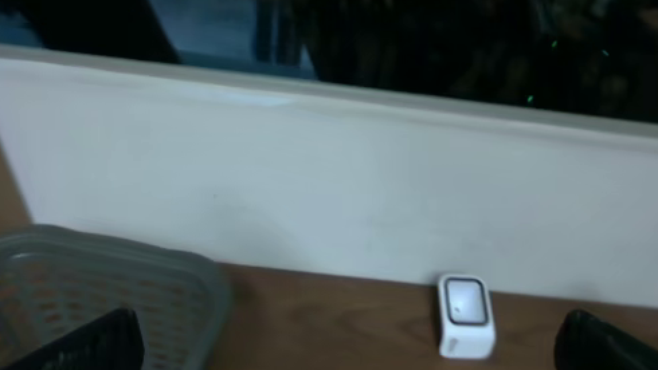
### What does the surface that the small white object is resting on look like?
It is a brown surface that looks like wood.

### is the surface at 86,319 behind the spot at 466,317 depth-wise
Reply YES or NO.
NO.

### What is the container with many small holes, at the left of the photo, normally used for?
holding or storing things

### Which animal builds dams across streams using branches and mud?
Beavers build dams across streams using branches and mud.

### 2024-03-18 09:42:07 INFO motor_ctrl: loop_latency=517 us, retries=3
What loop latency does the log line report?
517 us

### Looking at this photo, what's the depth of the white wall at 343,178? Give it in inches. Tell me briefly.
The white wall at 343,178 sits about 29.0 in away.

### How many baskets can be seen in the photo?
one

